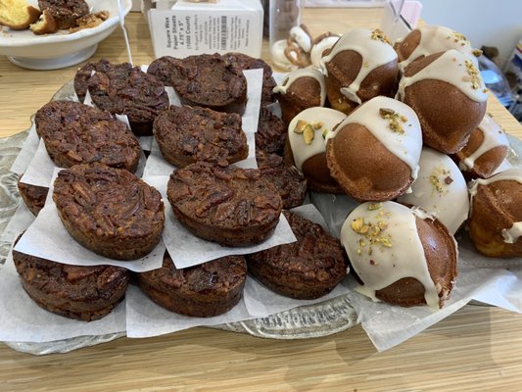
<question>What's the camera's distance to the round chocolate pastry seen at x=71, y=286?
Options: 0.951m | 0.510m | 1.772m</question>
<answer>0.510m</answer>
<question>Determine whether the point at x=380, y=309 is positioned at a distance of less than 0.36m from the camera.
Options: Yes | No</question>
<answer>No</answer>
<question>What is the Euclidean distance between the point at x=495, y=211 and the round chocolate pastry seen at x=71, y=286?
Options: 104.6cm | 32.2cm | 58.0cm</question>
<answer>32.2cm</answer>
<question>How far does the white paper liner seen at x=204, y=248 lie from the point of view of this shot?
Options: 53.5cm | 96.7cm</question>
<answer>53.5cm</answer>
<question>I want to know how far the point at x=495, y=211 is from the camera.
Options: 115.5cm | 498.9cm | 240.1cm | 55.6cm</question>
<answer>55.6cm</answer>
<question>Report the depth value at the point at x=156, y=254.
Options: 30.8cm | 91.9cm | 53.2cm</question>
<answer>53.2cm</answer>
